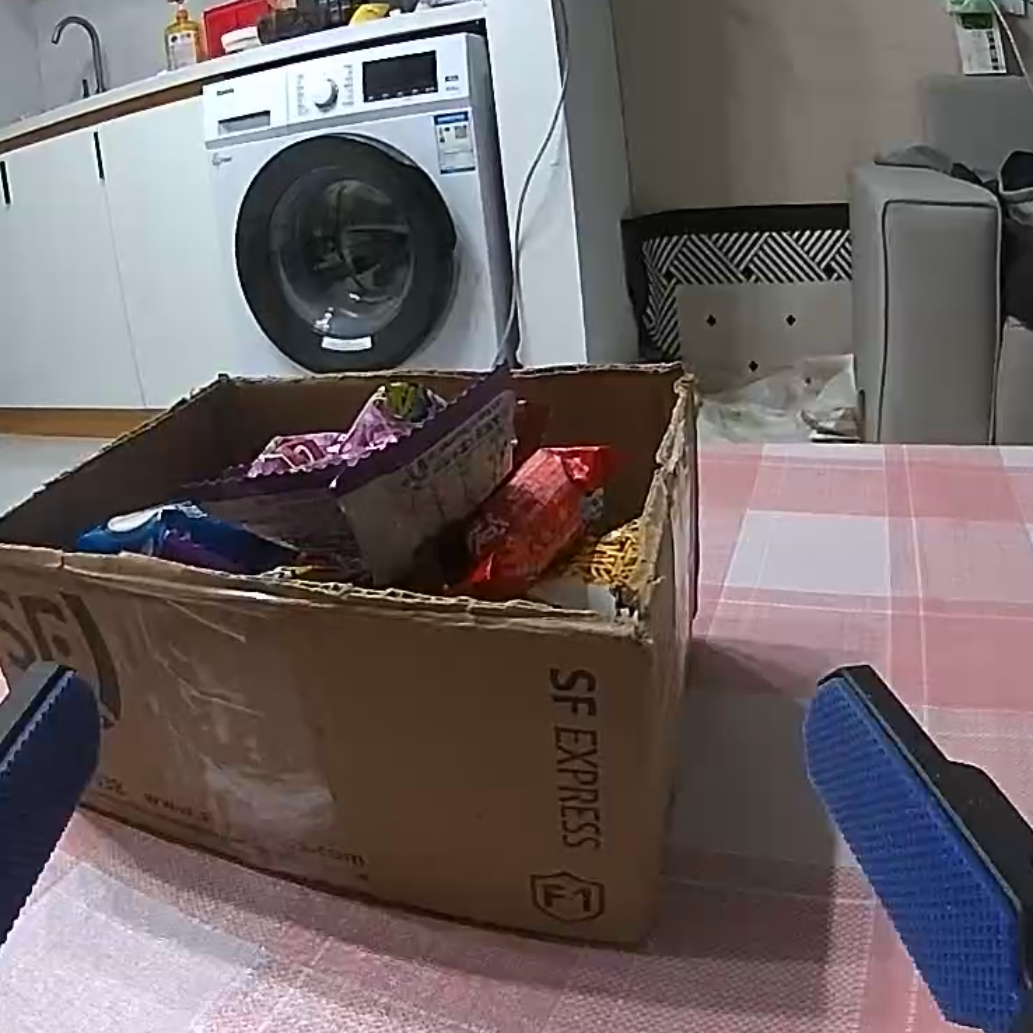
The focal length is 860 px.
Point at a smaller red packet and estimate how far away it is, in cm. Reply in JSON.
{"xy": [540, 513], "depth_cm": 25.8}
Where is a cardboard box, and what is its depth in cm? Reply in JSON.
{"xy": [464, 759], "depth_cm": 20.3}
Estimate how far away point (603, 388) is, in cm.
34.0
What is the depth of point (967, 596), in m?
0.359
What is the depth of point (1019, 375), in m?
1.245
